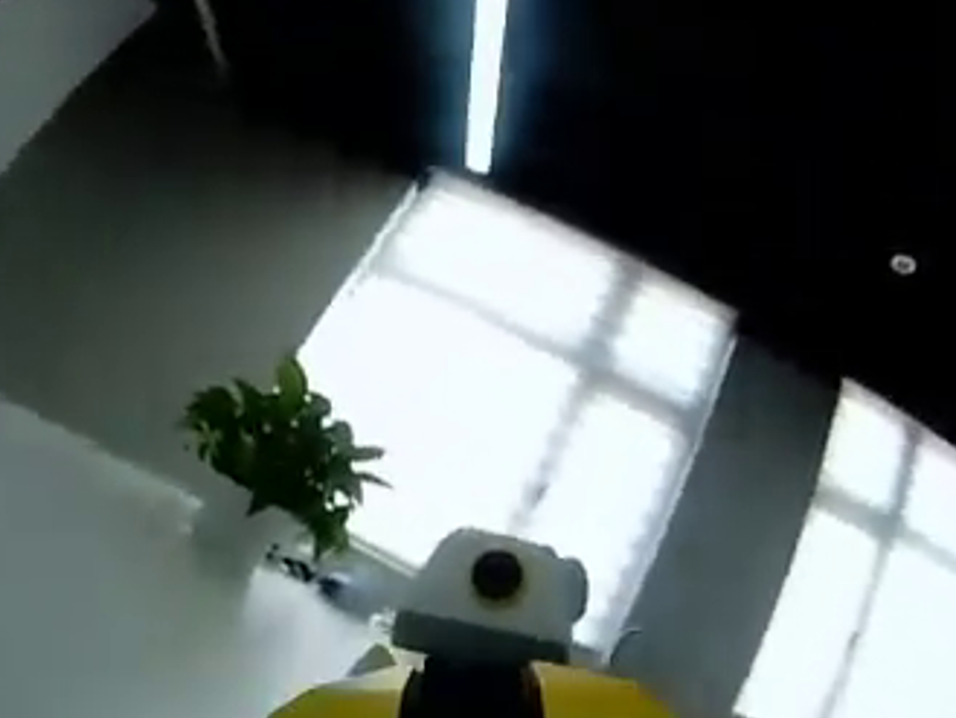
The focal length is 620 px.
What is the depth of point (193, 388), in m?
2.449
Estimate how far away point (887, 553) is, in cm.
239.7
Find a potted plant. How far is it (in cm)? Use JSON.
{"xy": [280, 440], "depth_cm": 100.0}
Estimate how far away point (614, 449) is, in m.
2.618
